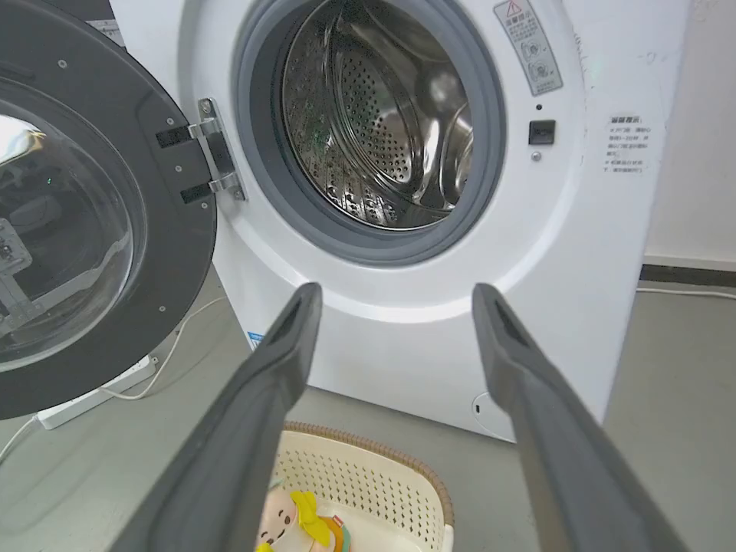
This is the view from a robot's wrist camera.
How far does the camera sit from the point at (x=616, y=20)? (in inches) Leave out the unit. 9.9
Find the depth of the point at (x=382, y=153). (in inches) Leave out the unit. 31.7
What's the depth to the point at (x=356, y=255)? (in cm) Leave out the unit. 51.5
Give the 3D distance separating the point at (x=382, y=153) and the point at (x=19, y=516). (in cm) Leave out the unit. 93.9
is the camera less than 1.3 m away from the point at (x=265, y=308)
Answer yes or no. yes
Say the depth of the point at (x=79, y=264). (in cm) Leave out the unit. 44.4
